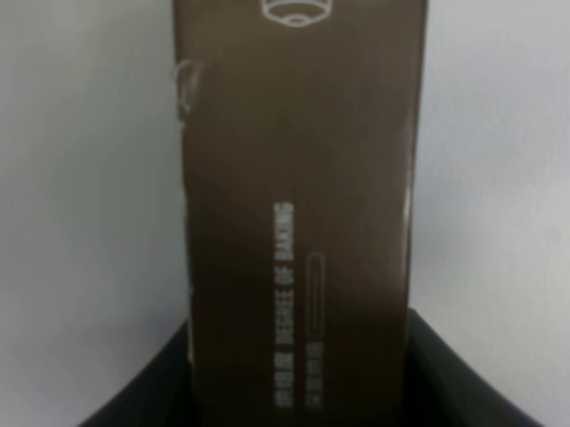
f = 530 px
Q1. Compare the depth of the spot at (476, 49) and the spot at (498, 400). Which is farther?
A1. spot at (476, 49)

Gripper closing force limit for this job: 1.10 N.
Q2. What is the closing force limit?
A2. The closing force limit is 1.10 N.

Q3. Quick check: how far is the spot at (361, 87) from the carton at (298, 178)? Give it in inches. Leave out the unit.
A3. 0.6

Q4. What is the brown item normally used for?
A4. Packaging a product

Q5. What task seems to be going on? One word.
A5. Grasping

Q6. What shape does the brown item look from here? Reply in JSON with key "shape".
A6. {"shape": "rectangular"}

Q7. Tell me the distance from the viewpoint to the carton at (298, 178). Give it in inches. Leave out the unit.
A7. 3.2

